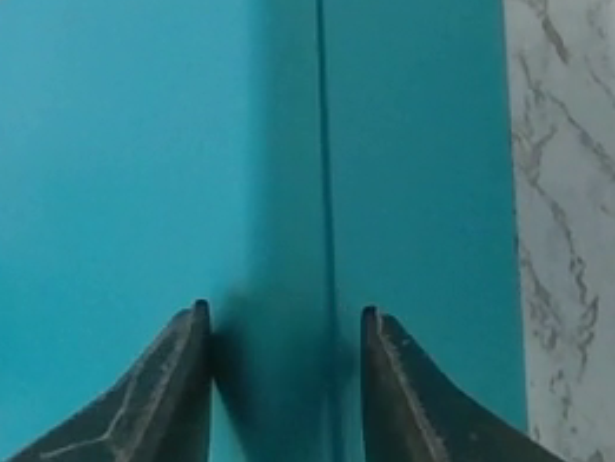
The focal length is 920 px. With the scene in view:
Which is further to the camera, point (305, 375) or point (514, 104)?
point (514, 104)

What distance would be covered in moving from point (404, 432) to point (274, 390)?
50 millimetres

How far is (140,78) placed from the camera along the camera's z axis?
179mm

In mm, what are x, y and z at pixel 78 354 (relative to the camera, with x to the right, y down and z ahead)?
(-48, 26, 193)

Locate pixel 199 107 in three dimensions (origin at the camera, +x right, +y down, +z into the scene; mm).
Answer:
(-19, -22, 163)

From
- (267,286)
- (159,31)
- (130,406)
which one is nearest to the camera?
(130,406)

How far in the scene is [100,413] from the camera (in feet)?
0.331

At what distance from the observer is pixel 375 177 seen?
165 millimetres

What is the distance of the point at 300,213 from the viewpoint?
154mm

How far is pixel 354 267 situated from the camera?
160 millimetres

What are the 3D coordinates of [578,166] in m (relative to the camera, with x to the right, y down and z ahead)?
(0.053, -0.013, 0.180)

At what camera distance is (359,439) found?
16.0 centimetres

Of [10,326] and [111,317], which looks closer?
[111,317]

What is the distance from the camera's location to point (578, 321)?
0.179 metres

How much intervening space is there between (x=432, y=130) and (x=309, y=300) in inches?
1.77

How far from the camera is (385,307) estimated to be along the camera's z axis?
0.540 ft

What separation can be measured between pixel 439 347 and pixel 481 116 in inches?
1.91

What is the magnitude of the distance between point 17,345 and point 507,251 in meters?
0.113

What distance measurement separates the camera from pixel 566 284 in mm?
181

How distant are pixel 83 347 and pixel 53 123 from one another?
51 millimetres

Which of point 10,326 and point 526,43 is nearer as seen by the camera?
point 526,43

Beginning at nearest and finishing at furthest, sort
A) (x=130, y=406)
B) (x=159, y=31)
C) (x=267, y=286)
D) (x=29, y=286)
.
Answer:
1. (x=130, y=406)
2. (x=267, y=286)
3. (x=159, y=31)
4. (x=29, y=286)
